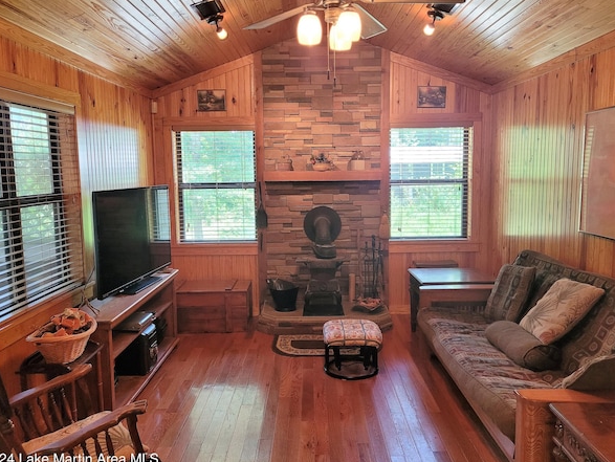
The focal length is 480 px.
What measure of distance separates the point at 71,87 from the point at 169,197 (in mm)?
1850

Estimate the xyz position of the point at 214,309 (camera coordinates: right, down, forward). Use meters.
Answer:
(-0.93, 0.78, 4.75)

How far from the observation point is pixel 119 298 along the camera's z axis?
3450mm

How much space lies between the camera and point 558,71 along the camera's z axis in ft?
11.8

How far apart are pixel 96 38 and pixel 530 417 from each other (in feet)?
10.9

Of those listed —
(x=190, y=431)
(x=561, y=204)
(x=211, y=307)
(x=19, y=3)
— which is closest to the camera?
(x=19, y=3)

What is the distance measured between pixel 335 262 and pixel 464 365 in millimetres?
2103

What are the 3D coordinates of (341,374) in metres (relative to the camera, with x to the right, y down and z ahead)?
(0.26, 1.11, 3.70)

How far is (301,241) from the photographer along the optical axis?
5180 millimetres

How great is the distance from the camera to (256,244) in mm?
5136

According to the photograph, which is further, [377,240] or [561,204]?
[377,240]

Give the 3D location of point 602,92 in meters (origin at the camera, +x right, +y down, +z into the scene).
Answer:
(1.89, -0.88, 3.06)

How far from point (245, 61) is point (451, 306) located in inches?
124

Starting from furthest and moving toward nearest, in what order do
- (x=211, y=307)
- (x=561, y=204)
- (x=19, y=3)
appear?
(x=211, y=307)
(x=561, y=204)
(x=19, y=3)

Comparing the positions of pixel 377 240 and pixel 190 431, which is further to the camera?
pixel 377 240

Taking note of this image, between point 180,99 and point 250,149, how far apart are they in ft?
2.92

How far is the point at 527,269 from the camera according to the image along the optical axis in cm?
351

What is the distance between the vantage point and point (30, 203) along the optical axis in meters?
2.81

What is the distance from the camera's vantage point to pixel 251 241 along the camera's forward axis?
518 cm

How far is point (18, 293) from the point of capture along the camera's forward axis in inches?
106

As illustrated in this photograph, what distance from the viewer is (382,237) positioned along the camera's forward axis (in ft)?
16.4

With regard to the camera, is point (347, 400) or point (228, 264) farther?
point (228, 264)

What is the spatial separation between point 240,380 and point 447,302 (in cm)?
186
